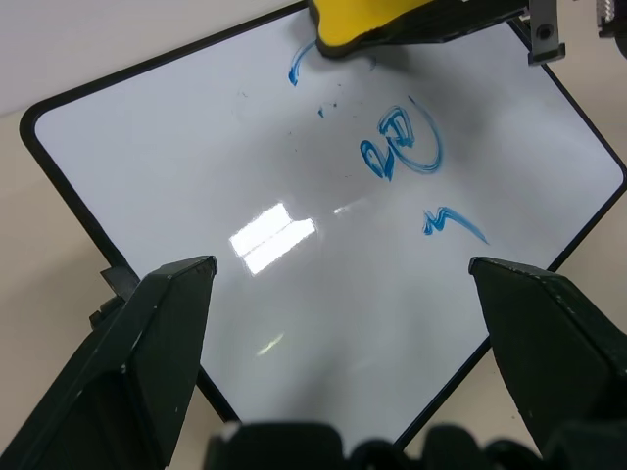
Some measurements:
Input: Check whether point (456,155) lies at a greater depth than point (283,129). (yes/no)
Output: yes
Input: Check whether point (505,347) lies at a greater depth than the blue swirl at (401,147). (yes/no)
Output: no
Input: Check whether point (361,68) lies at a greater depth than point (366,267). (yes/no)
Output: yes
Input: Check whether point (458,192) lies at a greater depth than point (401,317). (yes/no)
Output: yes
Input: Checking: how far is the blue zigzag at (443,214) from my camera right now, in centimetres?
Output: approximately 19.7 cm
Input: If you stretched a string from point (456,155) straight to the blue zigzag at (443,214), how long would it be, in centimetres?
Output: approximately 3.7 cm
